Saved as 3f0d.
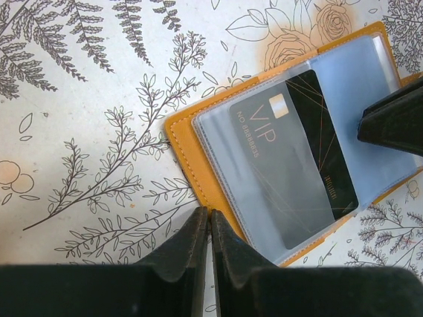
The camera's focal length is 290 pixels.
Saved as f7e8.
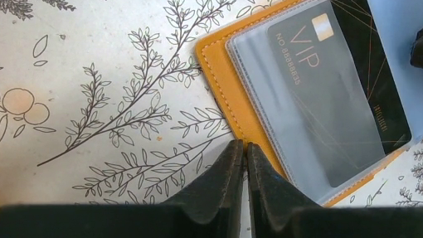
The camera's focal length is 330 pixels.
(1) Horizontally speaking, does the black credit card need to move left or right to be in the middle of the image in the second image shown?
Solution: left
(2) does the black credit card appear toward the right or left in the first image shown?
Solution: right
